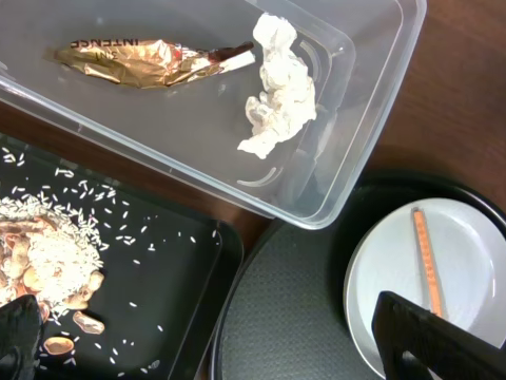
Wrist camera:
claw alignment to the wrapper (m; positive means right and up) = (-0.059, 0.044)
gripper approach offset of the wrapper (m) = 0.225
